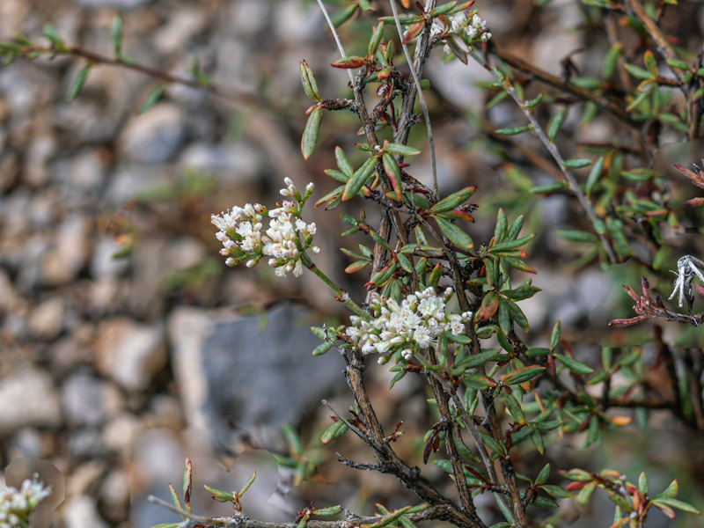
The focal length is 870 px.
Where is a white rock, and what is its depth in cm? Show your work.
Location: (130, 352)
Opposite edges: (100, 326), (155, 373)
Apparent size = √((155 - 100)² + (373 - 326)²) = 72 px
True size ≈ 2.3 cm
Depth = focal length × true size / apparent size = 870 × 2.3 / 72 = 27.8 cm
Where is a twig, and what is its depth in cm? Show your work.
Location: (555, 157)
Opposite edges: (473, 50), (617, 261)
Apparent size = √((617 - 473)² + (261 - 50)²) = 255 px
True size ≈ 5.3 cm
Depth = focal length × true size / apparent size = 870 × 5.3 / 255 = 18.1 cm
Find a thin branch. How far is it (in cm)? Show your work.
Location: (151, 73)
Opposite edges: (25, 47), (267, 105)
Apparent size = √((267 - 25)² + (105 - 47)²) = 249 px
True size ≈ 6.7 cm
Depth = focal length × true size / apparent size = 870 × 6.7 / 249 = 23.4 cm
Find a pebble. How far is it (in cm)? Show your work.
Location: (67, 252)
Opposite edges: (54, 284), (81, 216)
Apparent size = √((81 - 54)² + (284 - 216)²) = 73 px
True size ≈ 2.6 cm
Depth = focal length × true size / apparent size = 870 × 2.6 / 73 = 31.0 cm
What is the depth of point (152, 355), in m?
0.279
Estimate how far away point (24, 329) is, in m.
0.298
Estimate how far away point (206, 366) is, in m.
0.271
